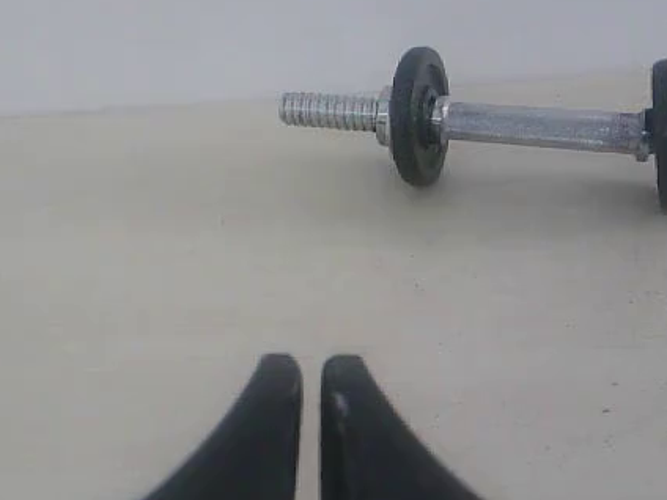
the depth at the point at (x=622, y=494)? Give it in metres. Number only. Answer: 0.284
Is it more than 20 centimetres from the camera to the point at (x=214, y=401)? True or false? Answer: True
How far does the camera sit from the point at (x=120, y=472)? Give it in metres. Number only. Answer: 0.314
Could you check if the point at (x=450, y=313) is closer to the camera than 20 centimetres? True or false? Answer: False
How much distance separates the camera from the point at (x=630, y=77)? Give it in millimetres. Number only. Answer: 600
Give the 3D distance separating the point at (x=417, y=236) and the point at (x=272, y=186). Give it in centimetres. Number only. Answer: 11.6
